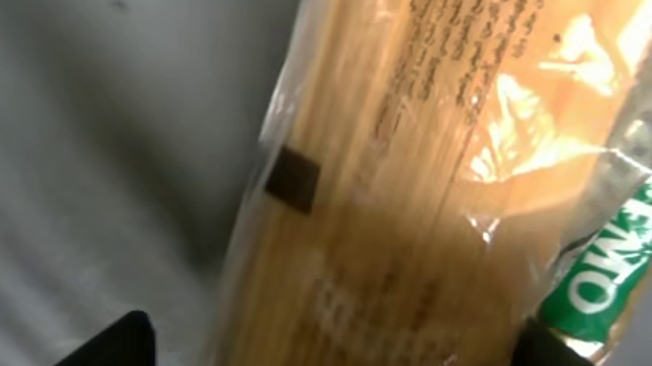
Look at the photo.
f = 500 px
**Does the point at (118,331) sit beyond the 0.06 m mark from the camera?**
yes

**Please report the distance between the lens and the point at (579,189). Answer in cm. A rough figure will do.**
7

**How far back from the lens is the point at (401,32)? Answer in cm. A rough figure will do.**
6

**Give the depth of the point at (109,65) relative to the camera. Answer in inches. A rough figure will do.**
4

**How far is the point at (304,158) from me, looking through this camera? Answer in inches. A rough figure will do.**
3

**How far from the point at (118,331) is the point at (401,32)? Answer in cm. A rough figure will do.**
6

